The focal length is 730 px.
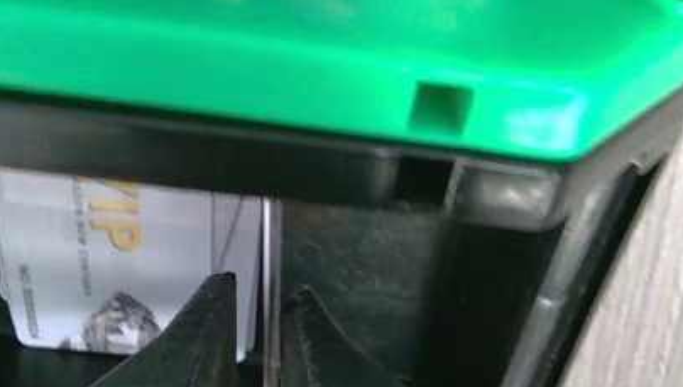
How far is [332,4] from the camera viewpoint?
0.09 meters

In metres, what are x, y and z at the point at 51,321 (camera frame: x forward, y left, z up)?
(0.192, 0.079, -0.035)

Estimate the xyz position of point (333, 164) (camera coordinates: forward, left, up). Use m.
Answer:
(0.086, 0.001, 0.003)

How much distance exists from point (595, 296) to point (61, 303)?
131 mm

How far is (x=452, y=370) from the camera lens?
0.601 feet

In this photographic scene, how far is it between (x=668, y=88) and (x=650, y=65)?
1.4 centimetres

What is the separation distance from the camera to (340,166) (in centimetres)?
8.6

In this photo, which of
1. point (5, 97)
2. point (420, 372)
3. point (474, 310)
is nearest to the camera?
point (5, 97)

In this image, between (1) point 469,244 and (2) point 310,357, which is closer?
(2) point 310,357

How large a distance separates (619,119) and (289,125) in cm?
4.1

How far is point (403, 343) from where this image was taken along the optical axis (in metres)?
0.20

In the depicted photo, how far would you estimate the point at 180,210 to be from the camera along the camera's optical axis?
0.18 m

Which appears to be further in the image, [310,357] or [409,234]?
[409,234]

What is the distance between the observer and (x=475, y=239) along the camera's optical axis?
174 millimetres

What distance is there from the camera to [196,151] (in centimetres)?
8.5

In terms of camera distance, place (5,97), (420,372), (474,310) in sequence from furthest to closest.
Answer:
1. (420,372)
2. (474,310)
3. (5,97)

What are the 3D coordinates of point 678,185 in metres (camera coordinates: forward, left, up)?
(0.182, -0.080, 0.002)

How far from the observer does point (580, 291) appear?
0.15 meters

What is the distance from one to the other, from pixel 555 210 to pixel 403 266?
0.10 metres

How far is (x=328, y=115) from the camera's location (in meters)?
0.08

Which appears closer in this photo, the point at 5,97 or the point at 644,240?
the point at 5,97

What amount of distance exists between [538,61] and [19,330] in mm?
163

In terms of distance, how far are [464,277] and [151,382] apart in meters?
0.11
